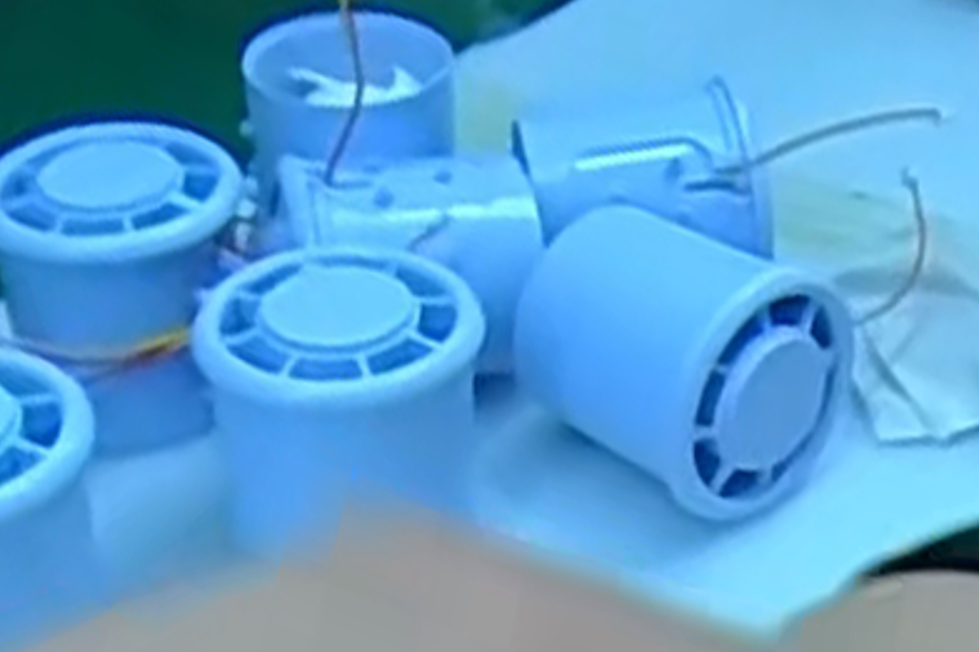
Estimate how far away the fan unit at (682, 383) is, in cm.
44.6
